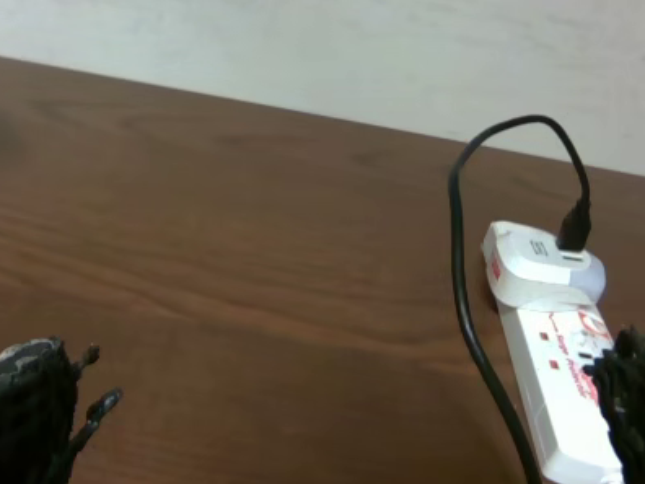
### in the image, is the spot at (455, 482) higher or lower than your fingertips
The spot at (455, 482) is lower in the image.

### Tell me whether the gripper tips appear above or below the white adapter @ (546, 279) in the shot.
In the shot, the gripper tips are below the white adapter @ (546, 279).

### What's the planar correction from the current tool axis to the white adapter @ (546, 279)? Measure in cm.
Move the gripper 14.1 centimeters to the right and 12.2 centimeters down.

